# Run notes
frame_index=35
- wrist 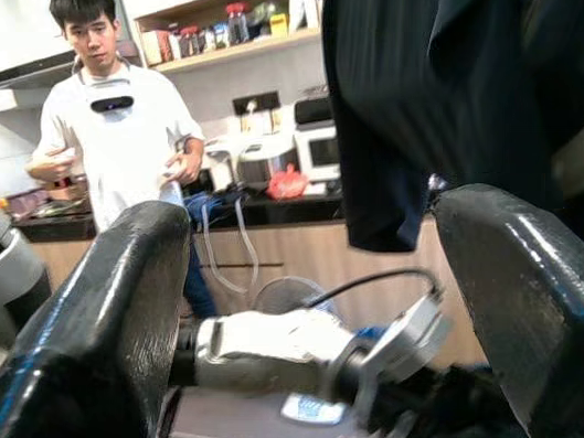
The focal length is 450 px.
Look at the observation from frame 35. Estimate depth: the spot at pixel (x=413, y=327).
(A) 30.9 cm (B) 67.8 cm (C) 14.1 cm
(A)
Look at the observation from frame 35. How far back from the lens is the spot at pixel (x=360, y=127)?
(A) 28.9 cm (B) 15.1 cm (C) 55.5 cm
(C)
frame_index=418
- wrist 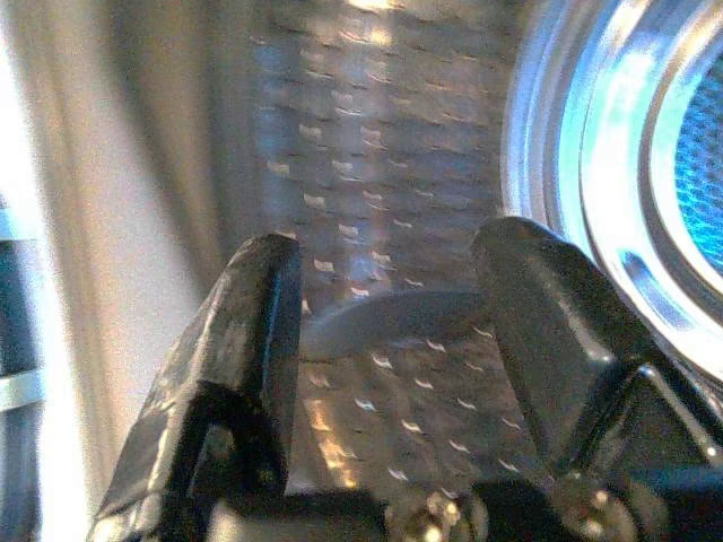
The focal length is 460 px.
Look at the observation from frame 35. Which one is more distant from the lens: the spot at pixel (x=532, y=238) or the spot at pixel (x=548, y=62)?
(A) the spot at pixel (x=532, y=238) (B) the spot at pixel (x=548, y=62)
(B)
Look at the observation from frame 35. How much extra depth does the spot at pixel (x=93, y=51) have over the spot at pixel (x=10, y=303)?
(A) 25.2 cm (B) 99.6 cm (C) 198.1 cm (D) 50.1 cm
(B)
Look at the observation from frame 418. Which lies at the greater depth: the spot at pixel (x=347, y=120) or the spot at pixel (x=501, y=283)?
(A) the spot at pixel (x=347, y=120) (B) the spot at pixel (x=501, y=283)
(A)
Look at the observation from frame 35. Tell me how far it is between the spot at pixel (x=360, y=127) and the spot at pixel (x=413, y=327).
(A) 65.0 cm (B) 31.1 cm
(B)
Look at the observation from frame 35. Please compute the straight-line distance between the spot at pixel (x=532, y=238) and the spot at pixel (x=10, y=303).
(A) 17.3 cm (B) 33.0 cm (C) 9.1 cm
(B)
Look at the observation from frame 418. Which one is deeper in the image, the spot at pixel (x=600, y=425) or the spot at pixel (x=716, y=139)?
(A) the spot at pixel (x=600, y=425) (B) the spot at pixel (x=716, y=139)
(B)
